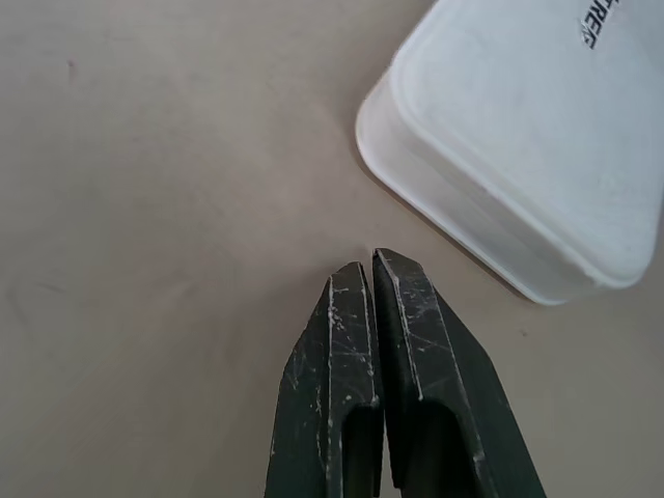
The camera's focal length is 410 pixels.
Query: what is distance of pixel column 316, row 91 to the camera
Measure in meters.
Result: Approx. 0.113m.
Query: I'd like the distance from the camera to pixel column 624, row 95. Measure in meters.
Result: Approx. 0.120m.
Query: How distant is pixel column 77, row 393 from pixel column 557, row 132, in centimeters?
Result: Approx. 12.5cm.
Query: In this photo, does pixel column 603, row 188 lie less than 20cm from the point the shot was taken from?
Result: Yep.
